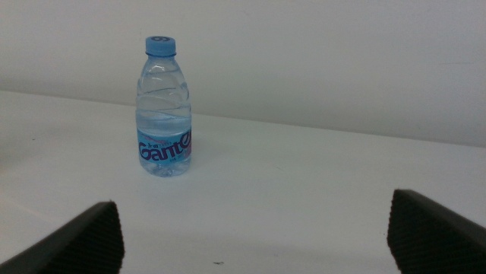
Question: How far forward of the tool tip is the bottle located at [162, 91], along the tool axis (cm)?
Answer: 27.2 centimeters

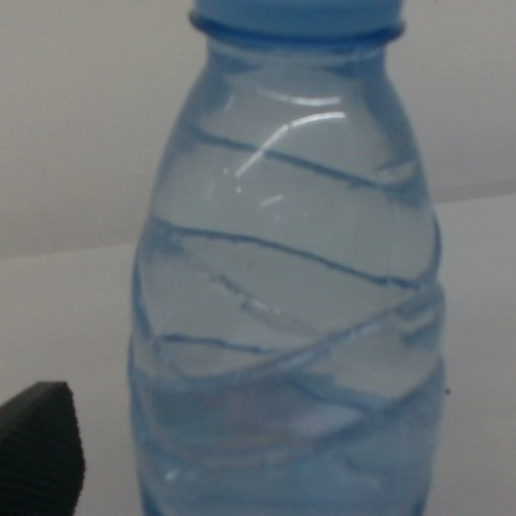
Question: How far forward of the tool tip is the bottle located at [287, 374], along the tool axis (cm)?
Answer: 13.5 centimeters

